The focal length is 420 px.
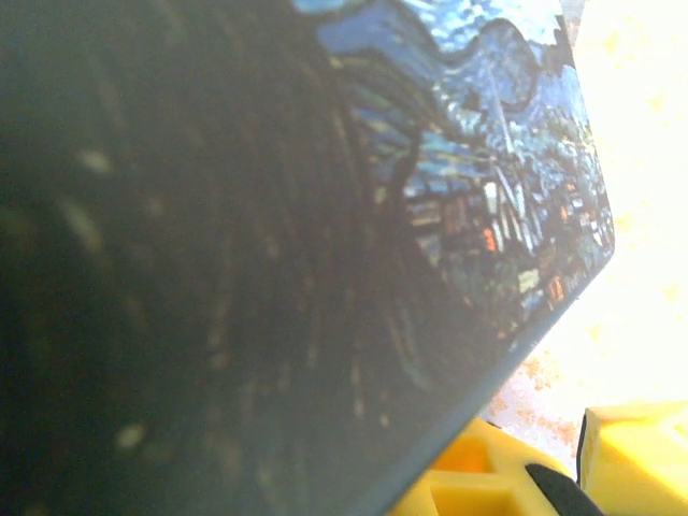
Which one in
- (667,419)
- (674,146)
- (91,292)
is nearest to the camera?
(91,292)

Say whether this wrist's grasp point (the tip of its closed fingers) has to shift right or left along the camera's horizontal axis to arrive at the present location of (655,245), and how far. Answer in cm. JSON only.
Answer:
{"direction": "right", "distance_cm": 36.8}

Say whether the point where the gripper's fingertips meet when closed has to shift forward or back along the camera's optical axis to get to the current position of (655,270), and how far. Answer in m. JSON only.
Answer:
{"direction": "forward", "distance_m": 0.395}

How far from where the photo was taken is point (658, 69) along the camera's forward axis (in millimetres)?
486

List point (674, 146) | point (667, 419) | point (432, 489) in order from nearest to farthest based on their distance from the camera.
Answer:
point (432, 489)
point (667, 419)
point (674, 146)

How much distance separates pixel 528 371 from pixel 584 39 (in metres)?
0.438

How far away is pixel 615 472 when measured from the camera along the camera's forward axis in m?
0.137

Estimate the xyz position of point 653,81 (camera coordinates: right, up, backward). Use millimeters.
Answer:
(367, 208, -489)

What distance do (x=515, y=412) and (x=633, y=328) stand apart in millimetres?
189

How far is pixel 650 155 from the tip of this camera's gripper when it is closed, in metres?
0.562

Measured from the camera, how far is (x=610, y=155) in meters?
0.516

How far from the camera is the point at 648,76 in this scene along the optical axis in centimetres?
49.2

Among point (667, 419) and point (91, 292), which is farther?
point (667, 419)

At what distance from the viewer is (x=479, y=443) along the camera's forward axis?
0.222ft

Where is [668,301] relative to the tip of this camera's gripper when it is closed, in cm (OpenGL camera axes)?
(37.8, -1.4, -38.8)

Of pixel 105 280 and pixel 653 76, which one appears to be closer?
pixel 105 280

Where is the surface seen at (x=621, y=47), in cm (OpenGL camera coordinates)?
(34.3, 25.6, -50.7)

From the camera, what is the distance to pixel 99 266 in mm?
27

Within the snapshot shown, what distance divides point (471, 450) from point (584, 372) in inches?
22.29

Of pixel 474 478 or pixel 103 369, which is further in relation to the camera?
pixel 474 478

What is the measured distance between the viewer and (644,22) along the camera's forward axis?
1.620 ft

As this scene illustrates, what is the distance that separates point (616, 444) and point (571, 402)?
482 mm

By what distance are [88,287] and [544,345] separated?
0.620m

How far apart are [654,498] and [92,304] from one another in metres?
0.176

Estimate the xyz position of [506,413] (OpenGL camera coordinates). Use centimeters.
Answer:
(23.8, -21.8, -59.5)

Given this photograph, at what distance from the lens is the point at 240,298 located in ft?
0.106

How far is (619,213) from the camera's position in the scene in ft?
1.674
